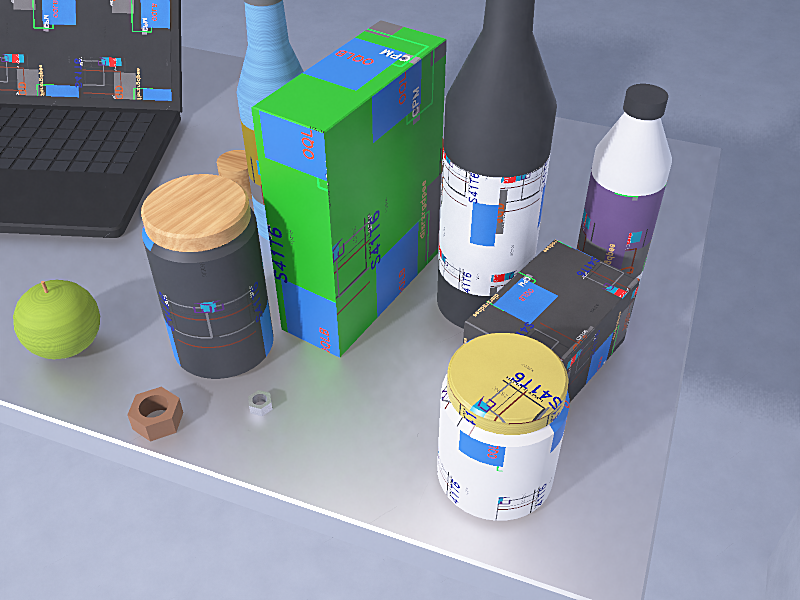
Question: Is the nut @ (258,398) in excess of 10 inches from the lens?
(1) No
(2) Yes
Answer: (2)

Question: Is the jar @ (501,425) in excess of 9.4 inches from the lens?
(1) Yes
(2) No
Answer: (1)

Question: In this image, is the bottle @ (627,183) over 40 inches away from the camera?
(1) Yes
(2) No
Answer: (2)

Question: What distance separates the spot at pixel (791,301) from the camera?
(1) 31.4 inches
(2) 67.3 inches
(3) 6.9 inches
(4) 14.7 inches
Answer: (2)

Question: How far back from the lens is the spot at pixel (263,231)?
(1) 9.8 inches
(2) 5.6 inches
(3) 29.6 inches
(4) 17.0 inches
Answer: (3)

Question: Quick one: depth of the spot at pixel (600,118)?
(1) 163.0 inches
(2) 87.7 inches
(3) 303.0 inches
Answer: (2)

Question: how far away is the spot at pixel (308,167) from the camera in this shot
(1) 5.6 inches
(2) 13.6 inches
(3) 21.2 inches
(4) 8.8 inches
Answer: (3)

